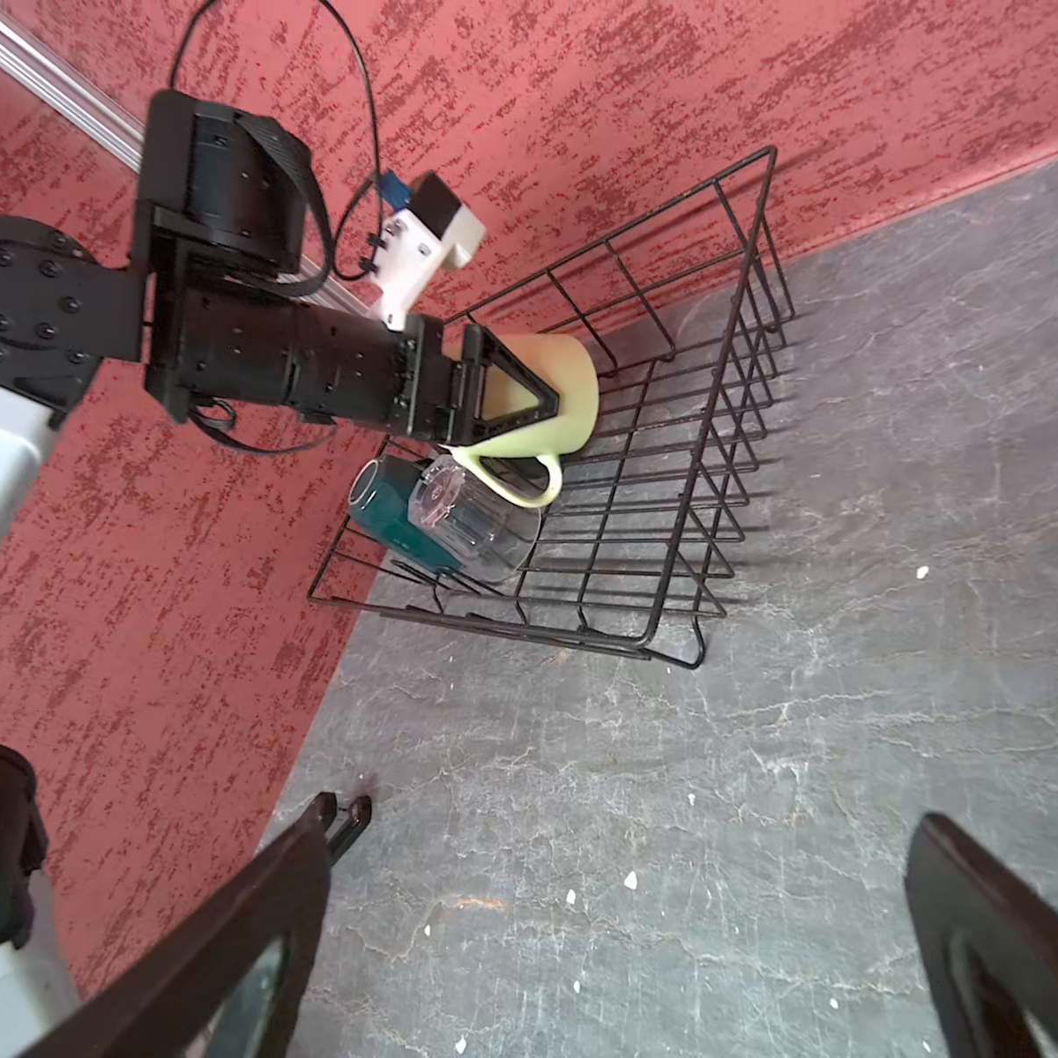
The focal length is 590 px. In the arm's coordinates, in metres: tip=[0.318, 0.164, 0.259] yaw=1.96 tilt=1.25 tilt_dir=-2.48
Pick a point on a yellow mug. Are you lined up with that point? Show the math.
Yellow mug: pixel (551, 354)
Spot straight below the gripper: (995, 976)
Error right in the image ≈ -0.124 m
Error up in the image ≈ 0.320 m
Image right, in the arm's axes = (cos(yaw), sin(yaw)) = (cos(1.96), sin(1.96)) = (-0.379, 0.925)
Image up, in the arm's axes = (-sin(yaw), cos(yaw)) = (-0.925, -0.379)
Move = error right × image right + error up × image up = -0.124 × (-0.379, 0.925) + 0.320 × (-0.925, -0.379) = (-0.249, -0.236) m
New position = tip + move = (0.318, 0.164) + (-0.249, -0.236) = (0.069, -0.072) m
Distance to move = √((-0.249)² + (-0.236)²) = 0.343 m
Lined up (within 0.02 m)? 0.343 ≥ 0.02, so no
